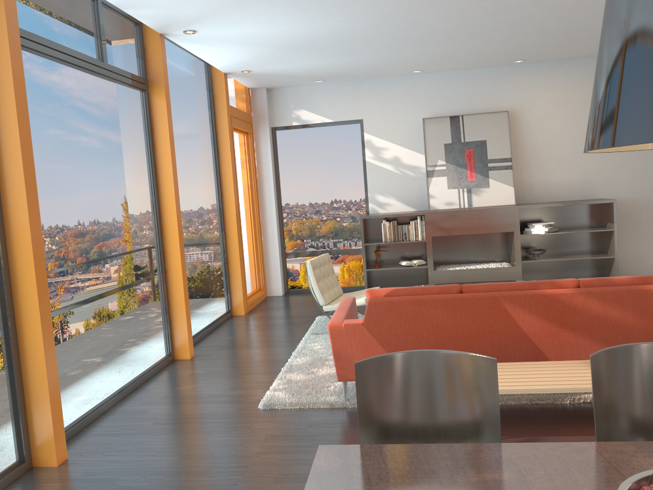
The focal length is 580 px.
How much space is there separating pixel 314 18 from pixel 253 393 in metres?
3.38

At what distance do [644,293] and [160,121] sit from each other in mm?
4324

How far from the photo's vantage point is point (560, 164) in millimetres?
8313

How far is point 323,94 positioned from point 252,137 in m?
1.25

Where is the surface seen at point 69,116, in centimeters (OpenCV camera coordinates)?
(-188, -94, 425)

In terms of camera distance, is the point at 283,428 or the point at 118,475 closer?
the point at 118,475

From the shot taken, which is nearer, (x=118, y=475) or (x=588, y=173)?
(x=118, y=475)

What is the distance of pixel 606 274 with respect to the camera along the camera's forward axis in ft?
26.6

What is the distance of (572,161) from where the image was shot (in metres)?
8.29

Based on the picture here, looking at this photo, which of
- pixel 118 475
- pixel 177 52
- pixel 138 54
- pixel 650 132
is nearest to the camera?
pixel 650 132

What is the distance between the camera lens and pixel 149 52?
5.49 metres

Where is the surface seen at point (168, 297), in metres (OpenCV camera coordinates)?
(-1.55, 0.52, 5.72)

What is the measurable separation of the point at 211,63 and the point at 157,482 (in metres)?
4.98

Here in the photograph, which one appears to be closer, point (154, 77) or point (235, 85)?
point (154, 77)

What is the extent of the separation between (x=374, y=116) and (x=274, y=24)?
133 inches

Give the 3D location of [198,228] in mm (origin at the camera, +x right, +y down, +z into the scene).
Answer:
(-1484, -186, 6715)

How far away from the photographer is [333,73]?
7908mm

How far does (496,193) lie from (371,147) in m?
1.94

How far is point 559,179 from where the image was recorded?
8340mm

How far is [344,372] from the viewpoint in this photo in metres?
4.15

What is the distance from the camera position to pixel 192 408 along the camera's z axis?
4.39 metres

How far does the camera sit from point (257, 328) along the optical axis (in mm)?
6856

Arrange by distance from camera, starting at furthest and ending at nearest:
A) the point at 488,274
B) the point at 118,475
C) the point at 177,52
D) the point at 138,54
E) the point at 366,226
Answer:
the point at 366,226 > the point at 488,274 > the point at 177,52 > the point at 138,54 > the point at 118,475
